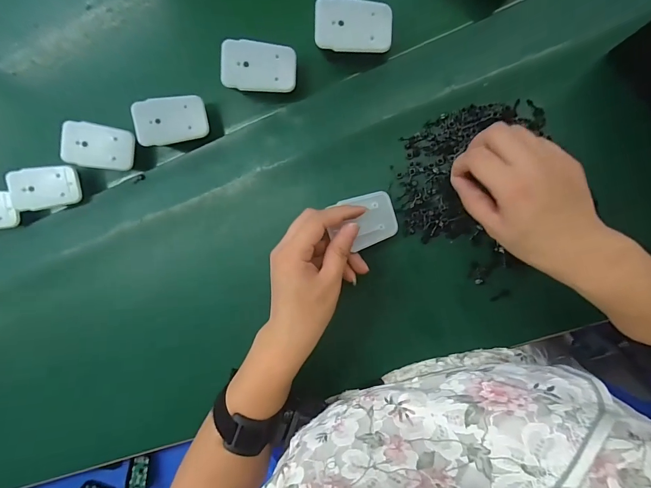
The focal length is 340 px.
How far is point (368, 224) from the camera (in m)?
0.307
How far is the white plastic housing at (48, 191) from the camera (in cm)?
37.5
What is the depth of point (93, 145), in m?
0.354
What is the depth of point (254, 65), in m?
0.320
